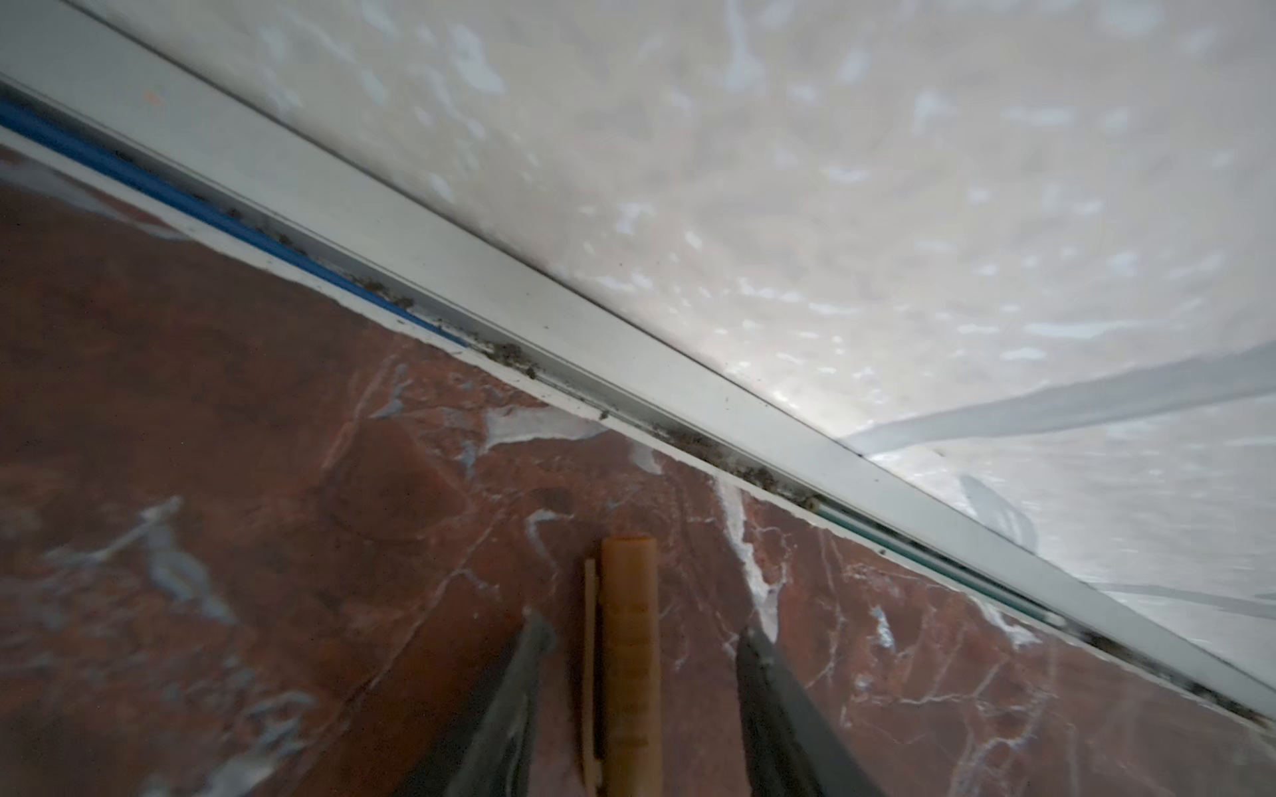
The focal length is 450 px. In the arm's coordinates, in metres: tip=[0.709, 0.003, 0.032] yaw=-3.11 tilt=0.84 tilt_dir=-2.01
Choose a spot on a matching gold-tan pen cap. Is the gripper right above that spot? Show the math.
Matching gold-tan pen cap: at (625, 656)
Spot straight below the gripper: (617, 647)
Gap right in the picture: about 0.002 m
Gap up in the picture: about -0.001 m
Picture right, in the arm's axes = (cos(yaw), sin(yaw)) = (cos(-3.11), sin(-3.11)) = (-1.000, -0.032)
Picture up, in the arm's axes = (-sin(yaw), cos(yaw)) = (0.032, -1.000)
Move = gap right * picture right + gap up * picture up = 0.002 * (-1.000, -0.032) + (-0.001) * (0.032, -1.000) = (-0.002, 0.001) m
Goal = tip + move = (0.709, 0.003) + (-0.002, 0.001) = (0.707, 0.004) m
Length of the move = sqrt((-0.002)^2 + 0.001^2) = 0.002 m
Lined up (within 0.02 m)? 0.002 < 0.02, so yes
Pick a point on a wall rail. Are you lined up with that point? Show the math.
Wall rail: at (484, 289)
Spot straight below the gripper: (617, 647)
Gap right in the picture: about -0.032 m
Gap up in the picture: about 0.084 m
Picture right, in the arm's axes = (cos(yaw), sin(yaw)) = (cos(-3.11), sin(-3.11)) = (-1.000, -0.032)
Picture up, in the arm's axes = (-sin(yaw), cos(yaw)) = (0.032, -1.000)
Move = gap right * picture right + gap up * picture up = -0.032 * (-1.000, -0.032) + 0.084 * (0.032, -1.000) = (0.035, -0.083) m
Goal = tip + move = (0.709, 0.003) + (0.035, -0.083) = (0.744, -0.080) m
Length of the move = sqrt(0.035^2 + (-0.083)^2) = 0.090 m
Lined up (within 0.02 m)? 0.090 >= 0.02, so no
